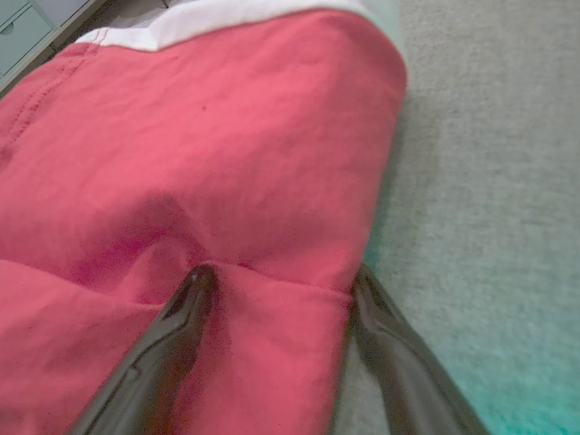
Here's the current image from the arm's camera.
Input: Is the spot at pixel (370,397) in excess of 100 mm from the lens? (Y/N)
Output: N
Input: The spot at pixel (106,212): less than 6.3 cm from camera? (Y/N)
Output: N
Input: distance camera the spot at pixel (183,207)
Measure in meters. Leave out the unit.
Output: 0.083
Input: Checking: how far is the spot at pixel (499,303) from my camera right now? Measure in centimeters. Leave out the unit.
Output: 7.6
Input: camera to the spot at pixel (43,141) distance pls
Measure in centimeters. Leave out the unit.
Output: 11.4
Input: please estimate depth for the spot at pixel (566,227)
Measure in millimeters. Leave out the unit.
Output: 79
